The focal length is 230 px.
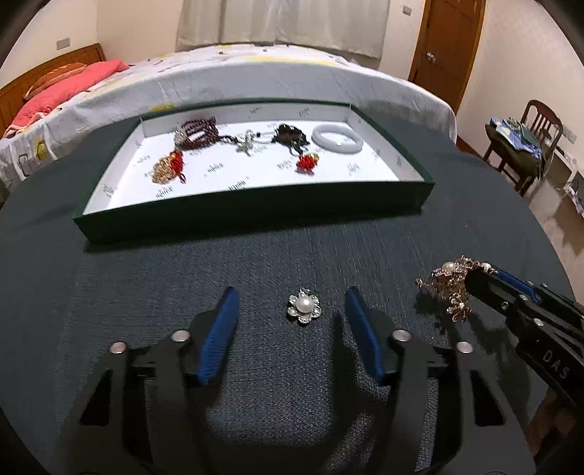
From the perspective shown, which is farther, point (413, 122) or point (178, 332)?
point (413, 122)

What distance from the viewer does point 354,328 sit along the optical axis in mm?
99

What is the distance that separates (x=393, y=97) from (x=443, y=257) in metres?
0.501

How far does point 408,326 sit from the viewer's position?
13.0 centimetres

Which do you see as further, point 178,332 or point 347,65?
point 347,65

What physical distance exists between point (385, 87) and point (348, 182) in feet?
1.603

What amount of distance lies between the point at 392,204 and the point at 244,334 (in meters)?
0.167

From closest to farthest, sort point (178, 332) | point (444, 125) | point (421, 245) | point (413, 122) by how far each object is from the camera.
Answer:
point (178, 332) → point (421, 245) → point (413, 122) → point (444, 125)

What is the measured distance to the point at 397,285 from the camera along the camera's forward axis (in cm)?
15.1

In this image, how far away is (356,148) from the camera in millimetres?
260

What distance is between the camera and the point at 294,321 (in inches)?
5.08

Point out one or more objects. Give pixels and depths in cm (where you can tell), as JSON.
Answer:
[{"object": "chair", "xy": [515, 156]}, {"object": "wooden door", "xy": [446, 47]}, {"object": "pearl", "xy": [304, 306], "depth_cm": 12.9}, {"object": "white bangle", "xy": [338, 140]}, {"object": "green tray", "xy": [256, 215], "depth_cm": 16.7}, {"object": "bed", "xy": [278, 76], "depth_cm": 42.1}]

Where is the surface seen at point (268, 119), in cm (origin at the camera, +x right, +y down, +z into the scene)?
(-3.5, -17.5, 30.1)

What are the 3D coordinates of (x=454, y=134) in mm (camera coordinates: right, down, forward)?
(521, -328, 528)

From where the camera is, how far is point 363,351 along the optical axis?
82 millimetres

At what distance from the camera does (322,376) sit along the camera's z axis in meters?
0.109

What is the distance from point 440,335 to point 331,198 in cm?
13.4

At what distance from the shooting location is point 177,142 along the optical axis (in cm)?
22.6
